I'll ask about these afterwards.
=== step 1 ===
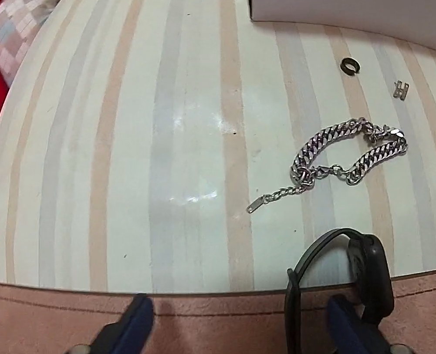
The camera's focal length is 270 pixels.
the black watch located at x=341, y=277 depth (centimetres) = 12.1
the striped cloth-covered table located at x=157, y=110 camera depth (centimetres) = 16.2
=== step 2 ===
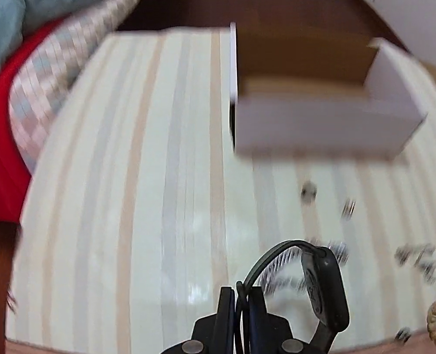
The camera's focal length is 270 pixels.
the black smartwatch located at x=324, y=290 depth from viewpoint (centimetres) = 10.3
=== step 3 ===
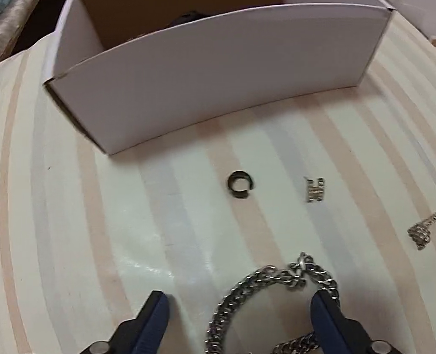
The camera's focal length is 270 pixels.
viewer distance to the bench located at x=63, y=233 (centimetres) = 13.8
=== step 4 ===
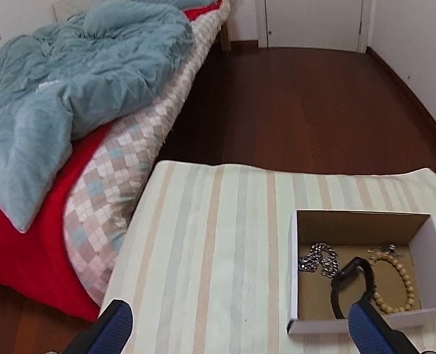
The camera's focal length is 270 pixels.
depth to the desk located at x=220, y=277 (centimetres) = 30.7
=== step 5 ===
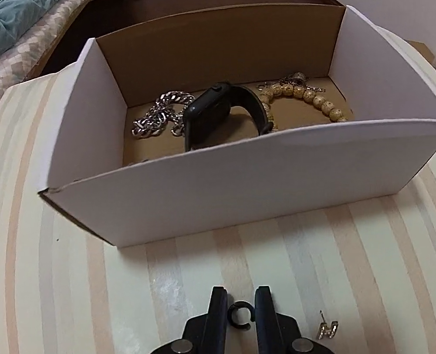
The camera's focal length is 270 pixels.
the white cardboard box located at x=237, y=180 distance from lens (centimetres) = 10.2
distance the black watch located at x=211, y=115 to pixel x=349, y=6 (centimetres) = 12.9
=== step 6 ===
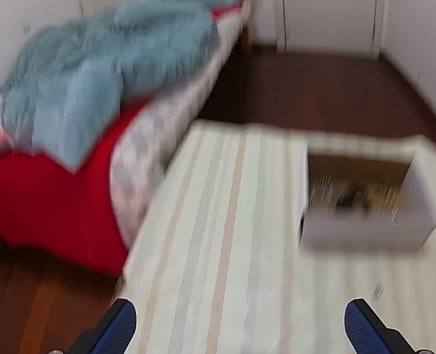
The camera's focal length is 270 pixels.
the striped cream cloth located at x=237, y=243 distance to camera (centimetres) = 35.1
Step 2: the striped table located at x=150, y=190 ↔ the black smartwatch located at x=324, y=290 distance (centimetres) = 18.5
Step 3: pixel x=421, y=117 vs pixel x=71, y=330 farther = pixel x=421, y=117
